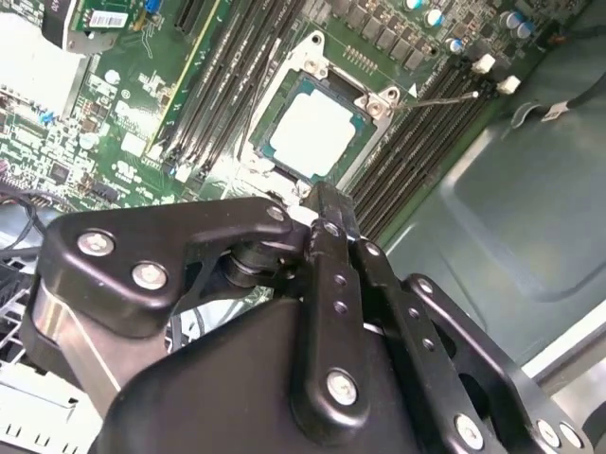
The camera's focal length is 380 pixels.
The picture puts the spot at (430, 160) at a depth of 250 mm.
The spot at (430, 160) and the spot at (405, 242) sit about 59 mm from each other.
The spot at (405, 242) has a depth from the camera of 264 mm.
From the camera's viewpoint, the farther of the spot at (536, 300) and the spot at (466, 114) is the spot at (466, 114).
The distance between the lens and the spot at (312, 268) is 94 mm.
